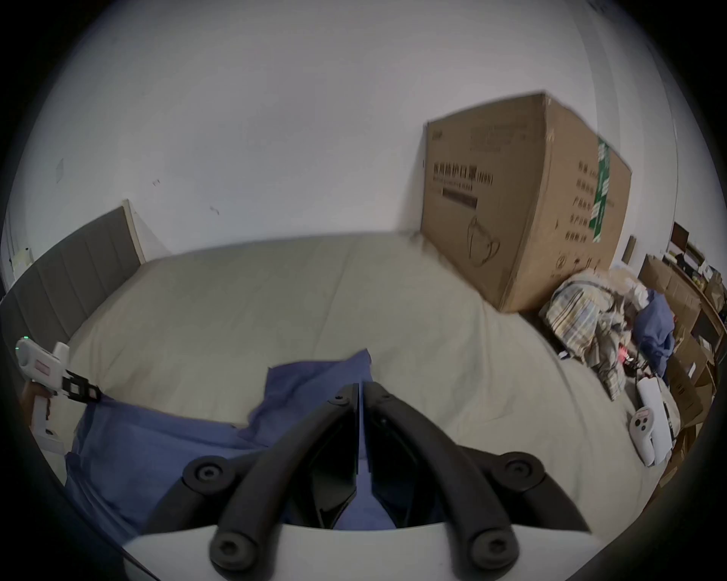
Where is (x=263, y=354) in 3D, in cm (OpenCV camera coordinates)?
(-16.8, 10.7, 32.9)

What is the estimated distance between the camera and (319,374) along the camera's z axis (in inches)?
11.56

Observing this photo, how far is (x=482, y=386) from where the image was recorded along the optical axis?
0.274 meters

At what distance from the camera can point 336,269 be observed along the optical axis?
588mm

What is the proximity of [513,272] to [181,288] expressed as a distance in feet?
2.913

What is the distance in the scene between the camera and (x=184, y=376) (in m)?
0.268

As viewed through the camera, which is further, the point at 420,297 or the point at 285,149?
the point at 285,149

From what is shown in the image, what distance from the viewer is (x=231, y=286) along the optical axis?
1.688 feet

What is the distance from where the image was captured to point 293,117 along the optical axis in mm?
597

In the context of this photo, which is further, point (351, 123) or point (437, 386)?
point (351, 123)

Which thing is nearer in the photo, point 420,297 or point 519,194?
point 519,194

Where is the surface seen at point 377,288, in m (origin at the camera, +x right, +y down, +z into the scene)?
(0.032, -0.006, 0.505)

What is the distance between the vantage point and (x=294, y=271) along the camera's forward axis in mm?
583

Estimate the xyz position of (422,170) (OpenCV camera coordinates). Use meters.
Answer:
(0.239, -0.487, 0.763)

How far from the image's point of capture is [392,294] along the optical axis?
48.6 centimetres

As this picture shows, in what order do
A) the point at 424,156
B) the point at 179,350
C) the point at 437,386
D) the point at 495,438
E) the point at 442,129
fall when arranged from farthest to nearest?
the point at 424,156
the point at 442,129
the point at 179,350
the point at 437,386
the point at 495,438

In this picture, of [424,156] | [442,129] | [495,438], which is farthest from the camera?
[424,156]

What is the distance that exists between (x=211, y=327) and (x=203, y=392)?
163mm

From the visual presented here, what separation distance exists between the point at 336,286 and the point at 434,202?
50.1 centimetres

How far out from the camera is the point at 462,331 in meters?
0.379

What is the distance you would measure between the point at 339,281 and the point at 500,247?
0.390 m

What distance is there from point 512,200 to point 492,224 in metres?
0.088

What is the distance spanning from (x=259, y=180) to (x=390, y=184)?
1.714 feet
